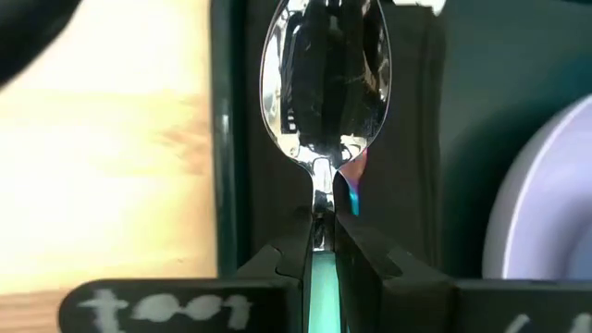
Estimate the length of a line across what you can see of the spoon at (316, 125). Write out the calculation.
Physical span ≈ 3.8 cm
Opposite edges: (265, 125), (380, 125)
Span in the image = 380 − 265 = 115 px
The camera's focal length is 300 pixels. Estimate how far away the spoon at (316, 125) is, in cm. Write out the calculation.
Depth = focal length × physical span ÷ span in the image = 300 × 3.8 ÷ 115 = 9.9 cm
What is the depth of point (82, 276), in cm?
14.7
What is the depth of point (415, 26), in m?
0.188
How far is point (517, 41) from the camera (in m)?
0.225
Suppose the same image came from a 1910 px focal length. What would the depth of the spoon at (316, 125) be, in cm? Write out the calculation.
Depth = focal length × physical span ÷ span in the image = 1910 × 3.8 ÷ 115 = 63.1 cm
